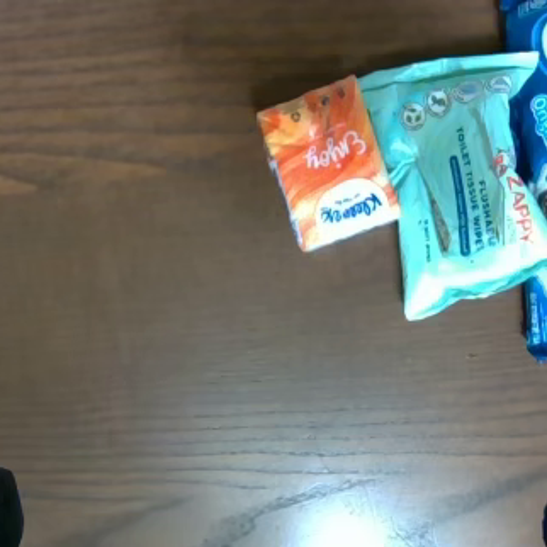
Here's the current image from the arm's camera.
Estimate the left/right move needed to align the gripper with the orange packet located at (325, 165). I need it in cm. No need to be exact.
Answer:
Looks like 2 centimeters to the right.
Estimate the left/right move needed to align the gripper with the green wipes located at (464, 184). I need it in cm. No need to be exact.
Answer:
Looks like 9 centimeters to the right.
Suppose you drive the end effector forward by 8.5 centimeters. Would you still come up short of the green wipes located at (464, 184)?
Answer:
yes
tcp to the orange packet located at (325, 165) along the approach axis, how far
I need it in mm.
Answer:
Estimated 203 millimeters.
